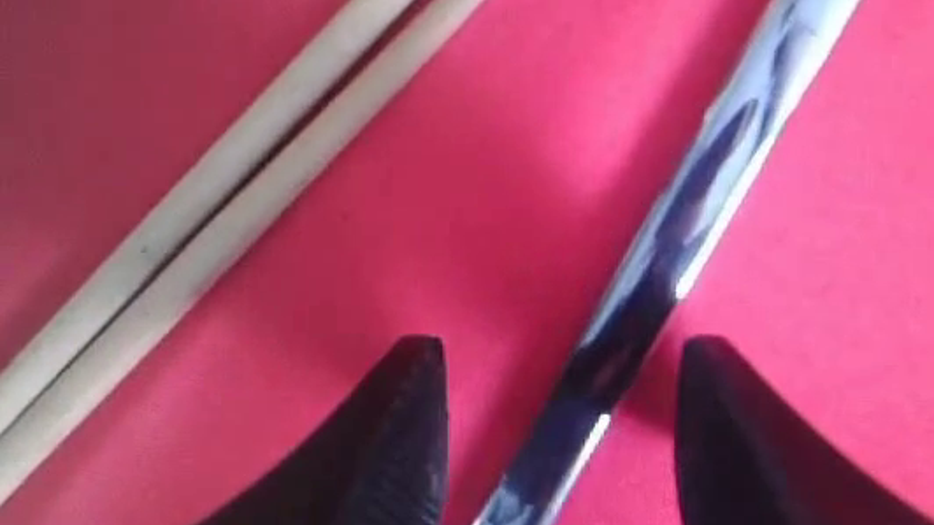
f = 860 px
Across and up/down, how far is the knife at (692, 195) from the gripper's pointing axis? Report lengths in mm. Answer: Shift 19 mm to the right and 23 mm up.
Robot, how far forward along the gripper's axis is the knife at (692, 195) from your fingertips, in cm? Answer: Around 1.8 cm forward.
